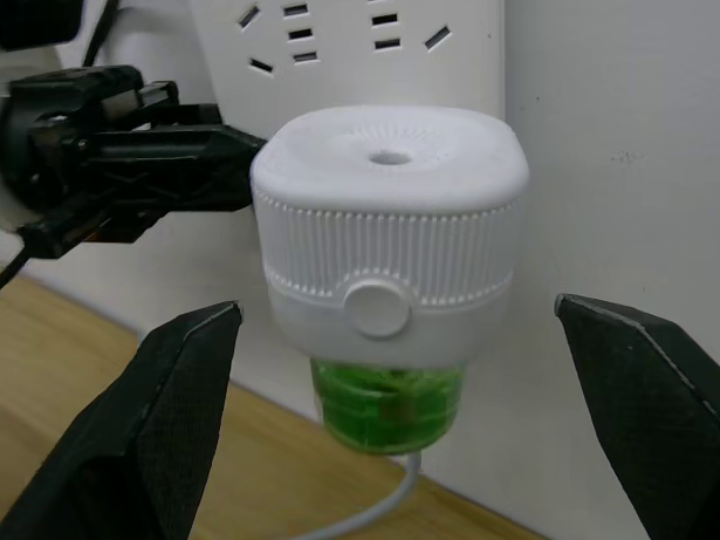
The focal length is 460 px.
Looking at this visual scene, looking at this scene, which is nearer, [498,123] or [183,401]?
[183,401]

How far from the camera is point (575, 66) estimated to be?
0.140 meters

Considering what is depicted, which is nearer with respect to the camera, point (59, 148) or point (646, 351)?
point (646, 351)

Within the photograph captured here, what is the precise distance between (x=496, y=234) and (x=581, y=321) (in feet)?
0.087

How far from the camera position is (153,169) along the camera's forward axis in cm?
13.7

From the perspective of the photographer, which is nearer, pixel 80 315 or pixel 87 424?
pixel 87 424

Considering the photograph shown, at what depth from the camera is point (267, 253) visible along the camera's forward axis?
9.3cm

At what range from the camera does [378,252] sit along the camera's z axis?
81 mm

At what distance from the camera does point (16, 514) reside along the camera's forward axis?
0.054 meters

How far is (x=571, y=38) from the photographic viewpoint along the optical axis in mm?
136

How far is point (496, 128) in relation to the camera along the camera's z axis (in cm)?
10.8

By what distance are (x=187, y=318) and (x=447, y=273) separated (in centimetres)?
4.9

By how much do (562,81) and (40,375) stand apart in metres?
0.439

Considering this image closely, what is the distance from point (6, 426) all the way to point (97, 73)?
323mm

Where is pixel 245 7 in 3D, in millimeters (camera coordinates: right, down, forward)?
(-32, -73, 125)

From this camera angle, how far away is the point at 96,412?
62 mm

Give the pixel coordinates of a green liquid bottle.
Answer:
(388, 408)

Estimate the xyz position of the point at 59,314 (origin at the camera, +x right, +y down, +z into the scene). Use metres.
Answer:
(-0.292, 0.043, 0.440)
